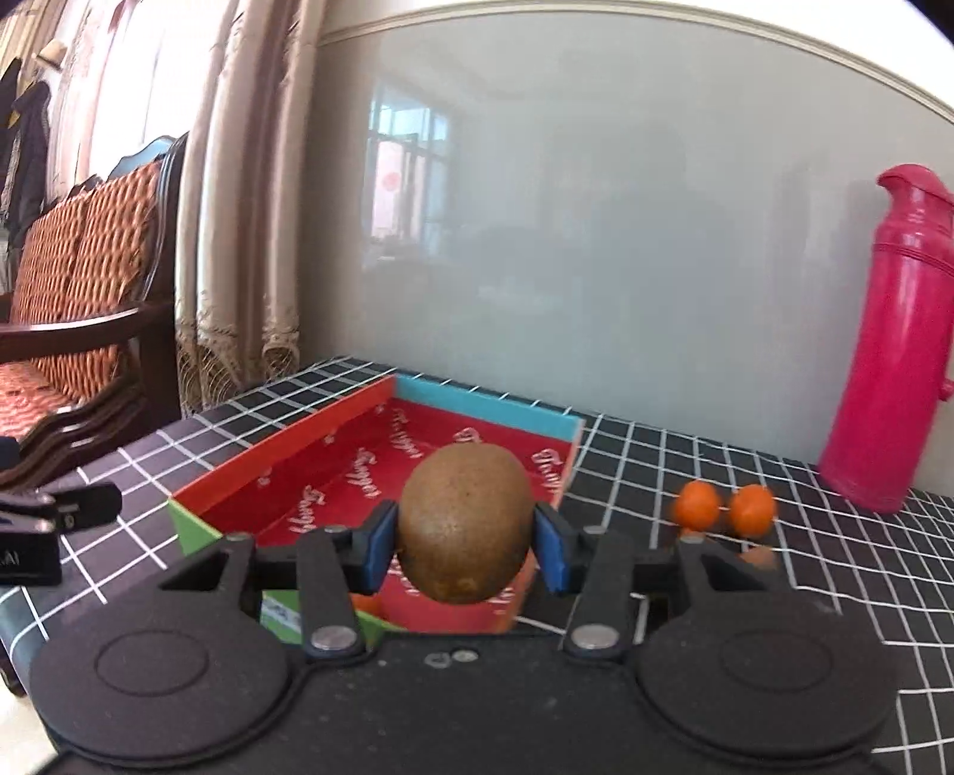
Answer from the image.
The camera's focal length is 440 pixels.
Q: Once the photo is flipped left to right, which side of the frame holds the box @ column 326, row 469, right or left?
A: left B: right
A: B
Q: To centre the box @ column 326, row 469 in the photo, should the box @ column 326, row 469 be slid right or left, as seen from the camera?
A: left B: right
A: B
